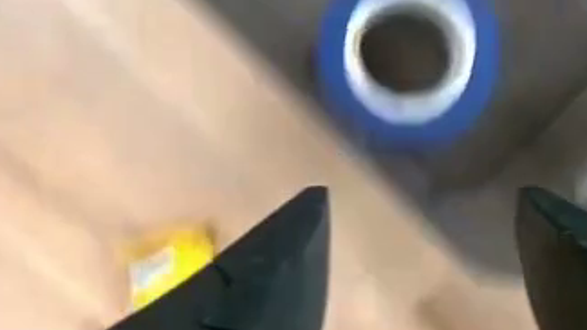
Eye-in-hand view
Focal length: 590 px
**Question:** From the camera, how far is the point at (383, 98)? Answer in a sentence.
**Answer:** The z-distance from the camera to the point at (383, 98) is 7.4 inches.

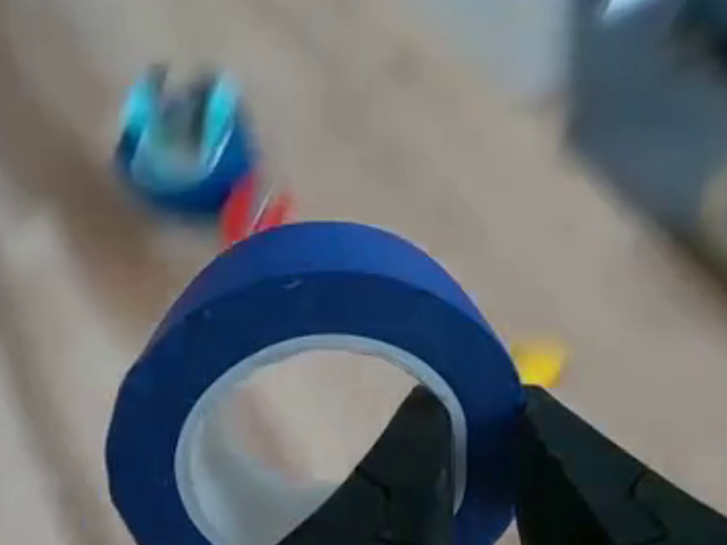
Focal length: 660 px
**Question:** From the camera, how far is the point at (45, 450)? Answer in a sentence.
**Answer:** The z-distance from the camera to the point at (45, 450) is 10.8 inches.

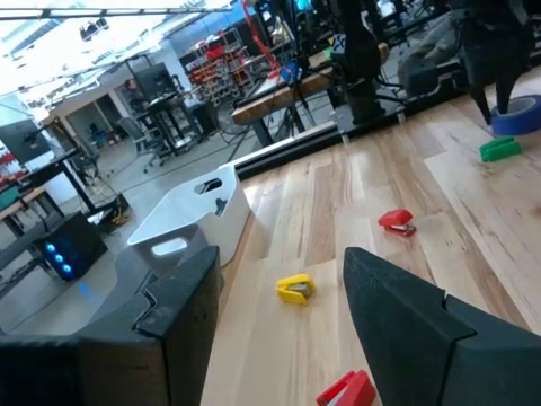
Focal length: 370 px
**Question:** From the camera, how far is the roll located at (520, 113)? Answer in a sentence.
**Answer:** The z-distance from the camera to the roll located at (520, 113) is 18.3 inches.

